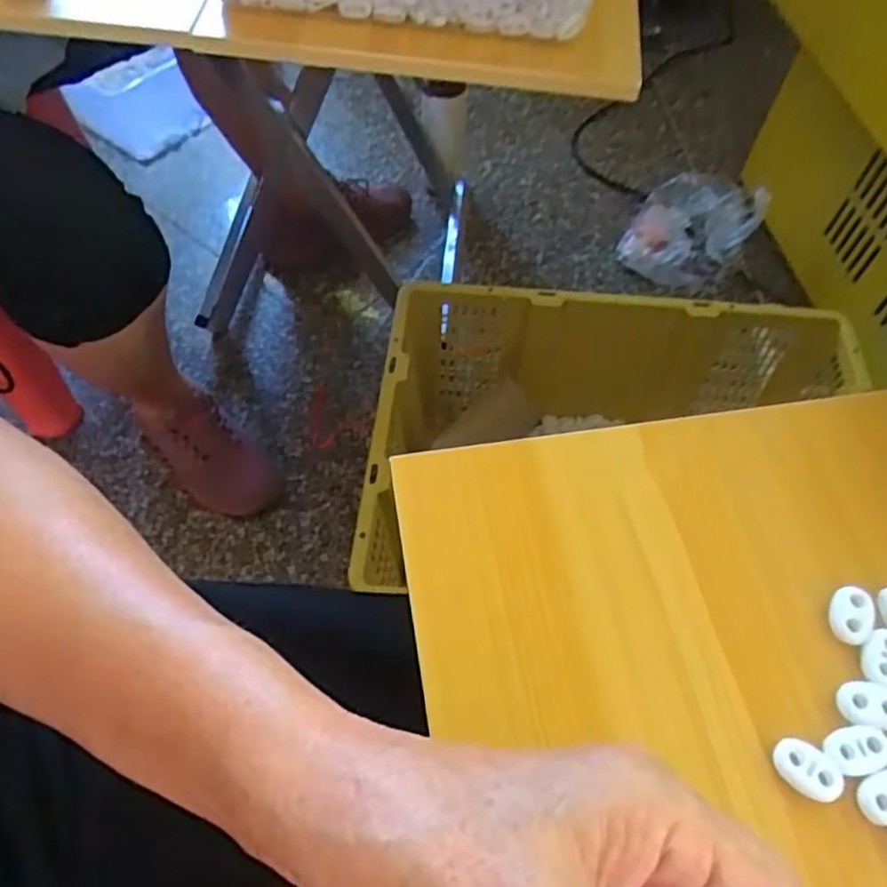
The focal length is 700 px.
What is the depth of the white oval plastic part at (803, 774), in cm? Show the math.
Edges: (774, 745), (842, 794)
True span ~ 2.9 cm
Span in pixels = sqrt((842 - 774)**2 + (794 - 745)**2) = 84 px
Distance from the camera = focal length * true span / span in pixels = 700 * 2.9 / 84 = 24.2 cm
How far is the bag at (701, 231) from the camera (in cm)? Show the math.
Edges: (719, 175), (658, 286)
True span ~ 19.6 cm
Span in pixels = sqrt((719 - 658)**2 + (286 - 175)**2) = 127 px
Distance from the camera = focal length * true span / span in pixels = 700 * 19.6 / 127 = 108.0 cm
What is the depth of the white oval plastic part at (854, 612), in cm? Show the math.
Edges: (851, 585), (851, 646)
True span ~ 2.3 cm
Span in pixels = 646 - 585 = 61 px
Distance from the camera = focal length * true span / span in pixels = 700 * 2.3 / 61 = 26.4 cm
